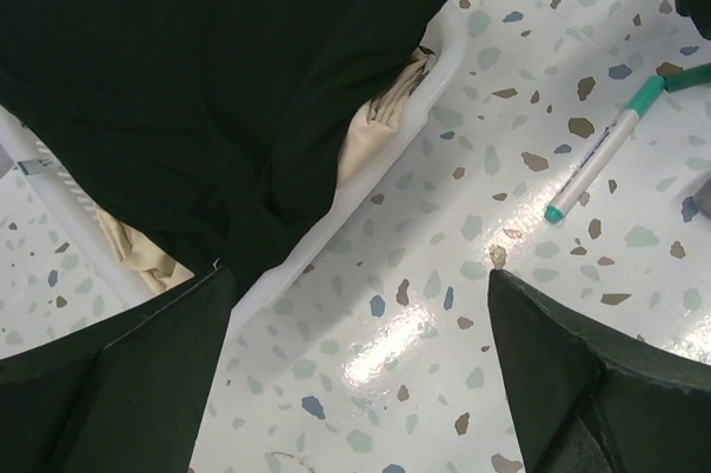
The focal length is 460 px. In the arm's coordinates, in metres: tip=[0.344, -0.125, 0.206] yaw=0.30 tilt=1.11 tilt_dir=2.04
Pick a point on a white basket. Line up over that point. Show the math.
White basket: pixel (64, 198)
Going straight down, the gripper lands at: (454, 299)
Offset right in the image ≈ -0.250 m
Offset up in the image ≈ 0.067 m
Image right, in the arm's axes = (cos(yaw), sin(yaw)) = (cos(0.30), sin(0.30)) = (0.955, 0.296)
Image up, in the arm's axes = (-sin(yaw), cos(yaw)) = (-0.296, 0.955)
Move = offset right × image right + offset up × image up = -0.250 × (0.955, 0.296) + 0.067 × (-0.296, 0.955) = (-0.259, -0.010) m
New position = tip + move = (0.344, -0.125) + (-0.259, -0.010) = (0.085, -0.135) m
Length of the move = √((-0.259)² + (-0.010)²) = 0.259 m
Lined up before the move (within 0.02 m)? 0.259 ≥ 0.02, so no
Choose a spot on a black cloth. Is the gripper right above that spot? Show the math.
Black cloth: pixel (192, 58)
Going straight down, the gripper lands at: (454, 299)
Offset right in the image ≈ -0.125 m
Offset up in the image ≈ 0.134 m
Image right, in the arm's axes = (cos(yaw), sin(yaw)) = (cos(0.30), sin(0.30)) = (0.955, 0.296)
Image up, in the arm's axes = (-sin(yaw), cos(yaw)) = (-0.296, 0.955)
Move = offset right × image right + offset up × image up = -0.125 × (0.955, 0.296) + 0.134 × (-0.296, 0.955) = (-0.159, 0.091) m
New position = tip + move = (0.344, -0.125) + (-0.159, 0.091) = (0.185, -0.034) m
Length of the move = √((-0.159)² + 0.091²) = 0.183 m
Lined up (within 0.02 m)? 0.183 ≥ 0.02, so no
